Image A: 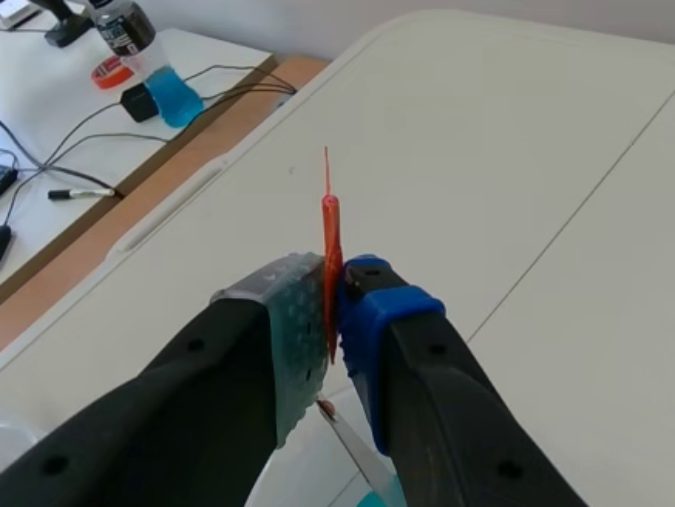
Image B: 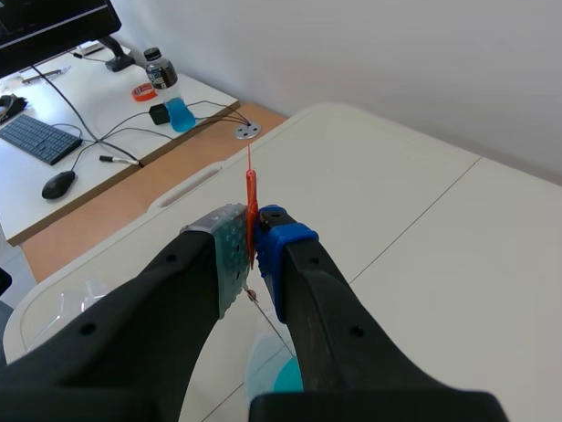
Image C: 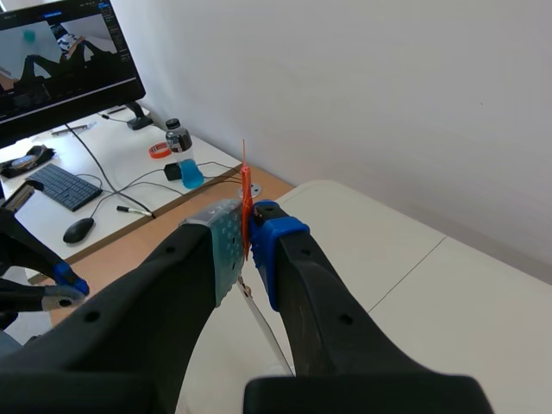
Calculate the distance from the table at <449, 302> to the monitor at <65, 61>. 135.1 cm
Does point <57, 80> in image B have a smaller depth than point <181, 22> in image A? No
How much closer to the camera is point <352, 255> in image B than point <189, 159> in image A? 56.1 cm
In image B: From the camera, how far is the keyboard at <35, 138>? 113.7 cm
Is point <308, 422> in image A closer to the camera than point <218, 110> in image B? Yes
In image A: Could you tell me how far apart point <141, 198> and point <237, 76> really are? 26.8 cm
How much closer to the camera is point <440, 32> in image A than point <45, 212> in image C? 62.0 cm
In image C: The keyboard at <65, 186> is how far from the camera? 118.8 cm
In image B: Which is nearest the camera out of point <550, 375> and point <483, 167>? Point <550, 375>
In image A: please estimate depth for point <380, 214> 37.4 cm
